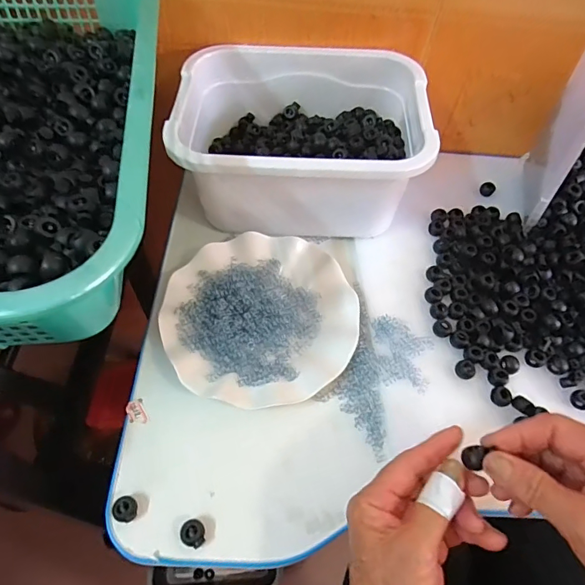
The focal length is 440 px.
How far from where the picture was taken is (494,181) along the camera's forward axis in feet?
1.83

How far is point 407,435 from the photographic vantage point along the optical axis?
0.38 meters

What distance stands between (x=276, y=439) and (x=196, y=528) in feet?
0.29

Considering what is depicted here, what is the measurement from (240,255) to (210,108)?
181mm

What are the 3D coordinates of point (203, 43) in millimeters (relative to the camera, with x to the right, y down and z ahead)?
(-99, -277, 489)

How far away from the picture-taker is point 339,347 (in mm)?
407

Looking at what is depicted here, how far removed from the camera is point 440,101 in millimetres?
543

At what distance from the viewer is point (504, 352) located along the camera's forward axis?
1.380 ft

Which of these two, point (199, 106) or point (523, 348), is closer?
point (523, 348)

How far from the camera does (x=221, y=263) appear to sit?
45.7 centimetres

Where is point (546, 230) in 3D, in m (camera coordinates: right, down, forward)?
(0.260, -0.063, 0.452)

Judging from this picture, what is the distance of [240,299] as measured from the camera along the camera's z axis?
1.381ft

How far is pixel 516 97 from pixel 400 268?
0.27m

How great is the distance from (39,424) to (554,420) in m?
0.48

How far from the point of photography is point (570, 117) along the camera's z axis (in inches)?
17.41

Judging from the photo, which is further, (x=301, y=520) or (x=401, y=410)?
(x=401, y=410)

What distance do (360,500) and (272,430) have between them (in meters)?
0.11

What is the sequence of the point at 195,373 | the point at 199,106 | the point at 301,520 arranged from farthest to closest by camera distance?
the point at 199,106
the point at 195,373
the point at 301,520

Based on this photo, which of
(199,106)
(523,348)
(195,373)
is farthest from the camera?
(199,106)

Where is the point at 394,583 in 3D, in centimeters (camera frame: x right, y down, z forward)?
(5.8, 16.6, 25.2)

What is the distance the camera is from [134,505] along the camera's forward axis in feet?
1.11

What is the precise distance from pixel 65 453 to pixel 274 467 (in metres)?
0.28

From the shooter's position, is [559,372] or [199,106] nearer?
[559,372]
